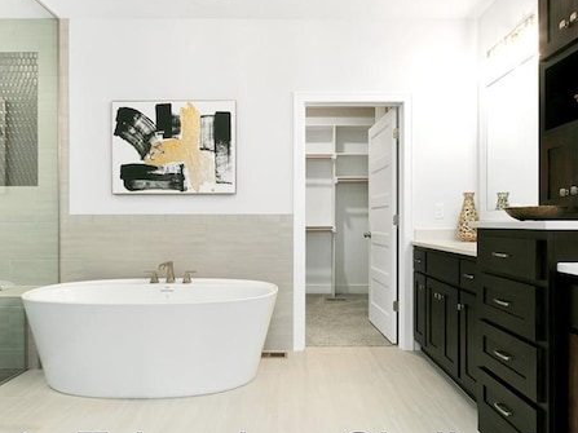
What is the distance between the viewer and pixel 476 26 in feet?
12.5

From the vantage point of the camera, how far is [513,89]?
126 inches

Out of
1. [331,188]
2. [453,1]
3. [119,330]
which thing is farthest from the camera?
[331,188]

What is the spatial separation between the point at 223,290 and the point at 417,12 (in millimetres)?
2597

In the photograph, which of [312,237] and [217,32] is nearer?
[217,32]

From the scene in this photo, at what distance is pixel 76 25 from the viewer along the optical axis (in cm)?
377

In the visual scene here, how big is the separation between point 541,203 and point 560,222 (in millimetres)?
835

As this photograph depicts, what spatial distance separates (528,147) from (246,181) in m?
2.02

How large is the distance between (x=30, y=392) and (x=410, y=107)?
3.37 metres

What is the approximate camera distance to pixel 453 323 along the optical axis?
116 inches

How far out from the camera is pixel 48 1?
3.49 metres

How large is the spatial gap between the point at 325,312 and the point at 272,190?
2.05 metres

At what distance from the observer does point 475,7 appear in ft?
11.8

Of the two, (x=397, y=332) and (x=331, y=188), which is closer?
(x=397, y=332)

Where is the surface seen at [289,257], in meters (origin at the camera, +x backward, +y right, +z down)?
(-3.80, 0.00, 0.33)

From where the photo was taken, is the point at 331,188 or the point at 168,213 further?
the point at 331,188

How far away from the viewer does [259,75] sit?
150 inches

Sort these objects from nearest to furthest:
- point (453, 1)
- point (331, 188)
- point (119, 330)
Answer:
point (119, 330), point (453, 1), point (331, 188)

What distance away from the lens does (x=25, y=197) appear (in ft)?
11.1

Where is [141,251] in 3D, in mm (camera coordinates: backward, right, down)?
(-3775, -1170, 277)

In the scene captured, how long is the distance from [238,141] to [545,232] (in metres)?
2.54

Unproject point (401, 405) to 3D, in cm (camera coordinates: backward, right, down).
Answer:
(-273, 65, 108)

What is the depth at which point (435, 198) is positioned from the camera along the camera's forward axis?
12.6 ft
